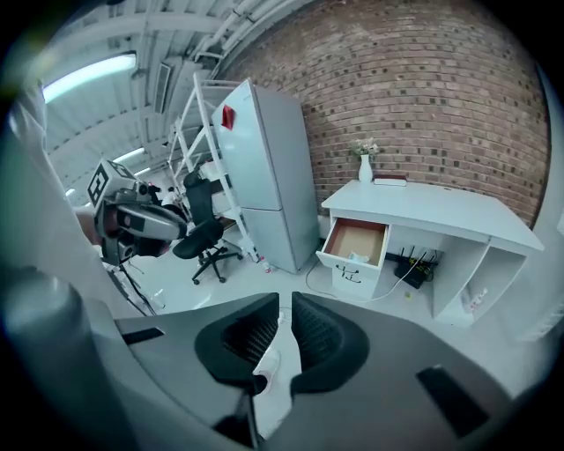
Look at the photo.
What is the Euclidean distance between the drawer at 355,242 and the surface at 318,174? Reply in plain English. The real-world distance between the drawer at 355,242 and the surface at 318,174 is approximately 0.84 metres.
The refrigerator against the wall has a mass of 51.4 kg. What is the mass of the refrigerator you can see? 51.4 kg
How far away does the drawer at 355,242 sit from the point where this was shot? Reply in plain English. The depth of the drawer at 355,242 is 0.75 metres.
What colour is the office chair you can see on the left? The office chair is black.
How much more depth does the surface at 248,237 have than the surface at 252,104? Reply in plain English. The depth gap between the surface at 252,104 and the farther surface at 248,237 is 0.82 metres.
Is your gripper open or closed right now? Closed on something white
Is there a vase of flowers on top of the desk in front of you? Yes, a vase of flowers is standing on the desk.
